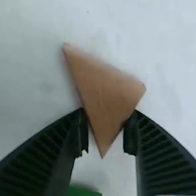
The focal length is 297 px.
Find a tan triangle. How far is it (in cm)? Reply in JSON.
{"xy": [105, 89], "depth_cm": 11.5}
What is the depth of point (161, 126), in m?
0.120
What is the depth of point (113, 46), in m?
0.110
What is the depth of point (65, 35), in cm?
10.9
